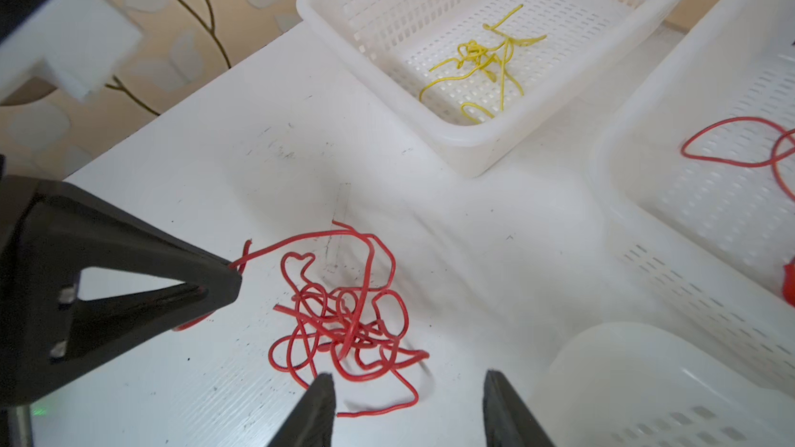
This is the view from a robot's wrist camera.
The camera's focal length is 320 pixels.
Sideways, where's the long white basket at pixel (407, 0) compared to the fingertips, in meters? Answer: right by 0.005 m
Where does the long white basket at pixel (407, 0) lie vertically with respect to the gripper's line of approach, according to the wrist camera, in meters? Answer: up by 0.122 m
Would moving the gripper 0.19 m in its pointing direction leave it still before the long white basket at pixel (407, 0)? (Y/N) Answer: Y
